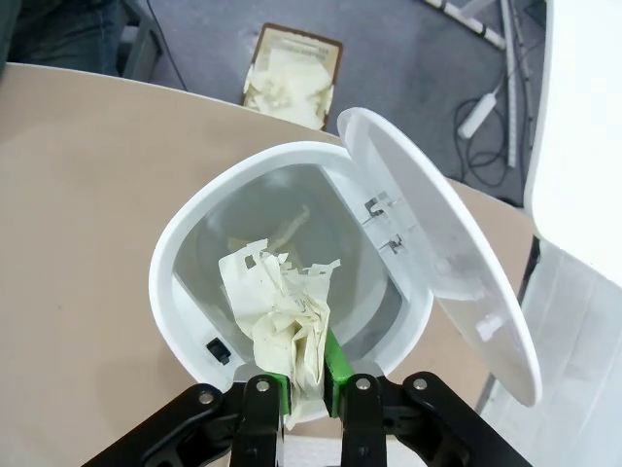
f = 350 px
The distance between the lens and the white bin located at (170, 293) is 153 millimeters.
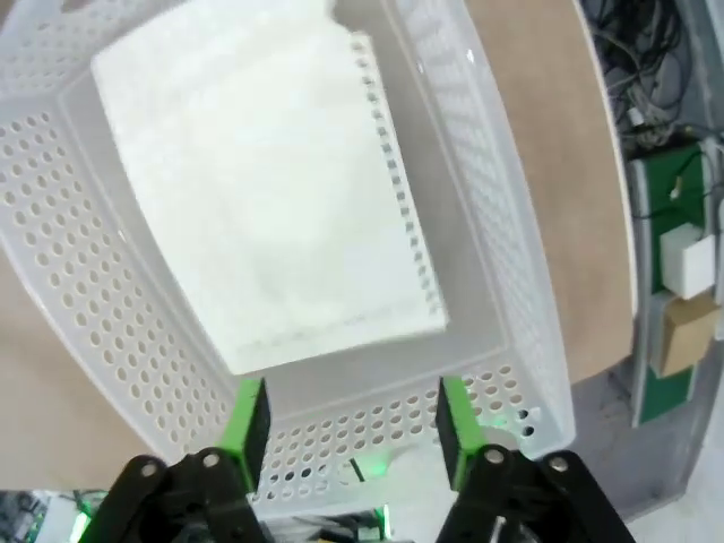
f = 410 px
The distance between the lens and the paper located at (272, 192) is 202 millimeters.
